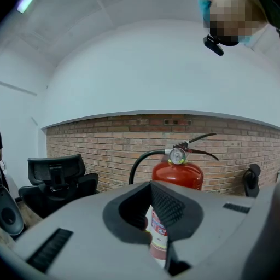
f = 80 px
distance pixel 182,123 and pixel 163,133
I need it in centimeters. No need to be exact.
Answer:
about 19 cm
distance the extinguisher at 178,174 and the brick wall at 101,142
I need it in centimeters. No need to be exact.
Answer:
about 83 cm
distance pixel 168,204 and pixel 110,133
I need it in centimeters. No need to be exact.
Answer:
about 81 cm
distance pixel 199,145 and pixel 100,151
I need it in centimeters. No need to be exact.
Answer:
about 94 cm
Which is at less depth: the extinguisher at 178,174 or pixel 163,133?
Answer:
the extinguisher at 178,174
Distance of pixel 168,204 from the lens in centimeters? No need to be exact.
Answer:
about 7 cm
nearer the camera? the brick wall at 101,142 or pixel 199,145
Answer:
pixel 199,145
Determine whether pixel 182,123 is positioned farther from the camera than pixel 100,151. Yes or no?
Answer:
no
